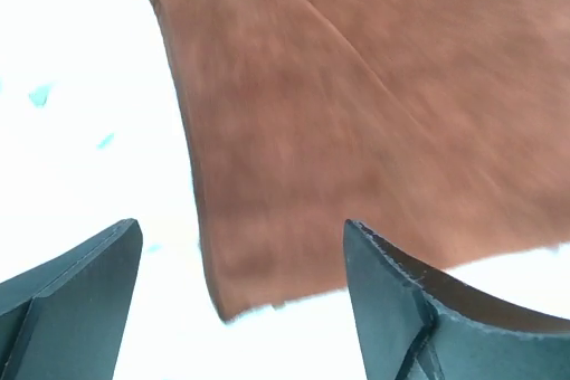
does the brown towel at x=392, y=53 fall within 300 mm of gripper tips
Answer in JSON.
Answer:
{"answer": true}
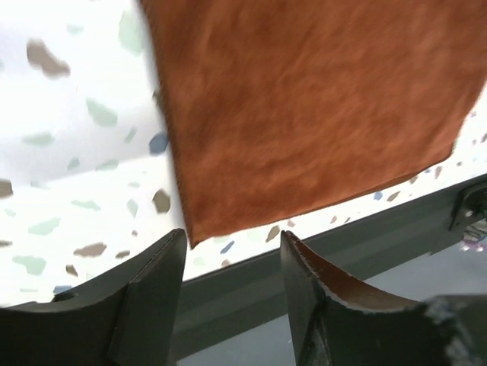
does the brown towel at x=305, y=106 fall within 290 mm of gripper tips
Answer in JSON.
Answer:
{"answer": true}
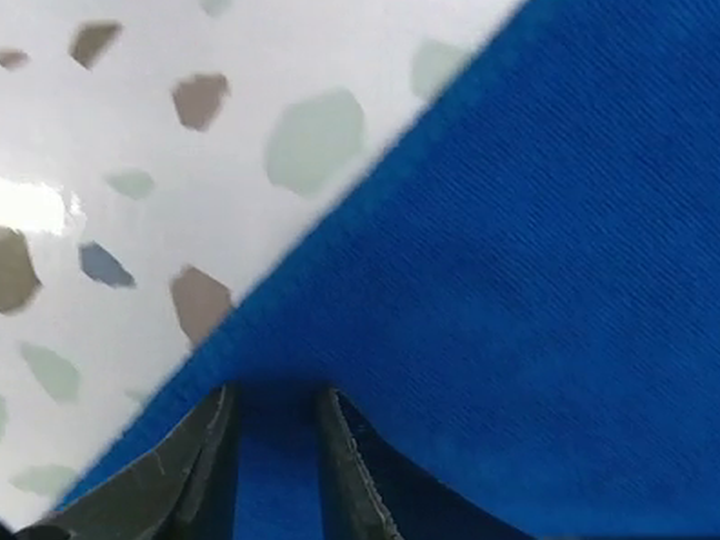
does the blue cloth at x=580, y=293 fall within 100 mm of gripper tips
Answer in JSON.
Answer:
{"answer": true}
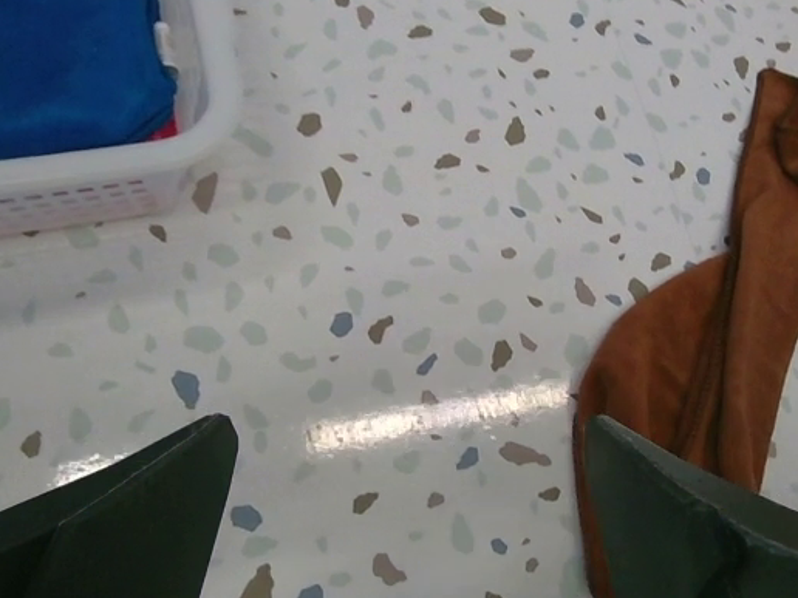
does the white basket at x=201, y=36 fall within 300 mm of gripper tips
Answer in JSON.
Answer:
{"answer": true}
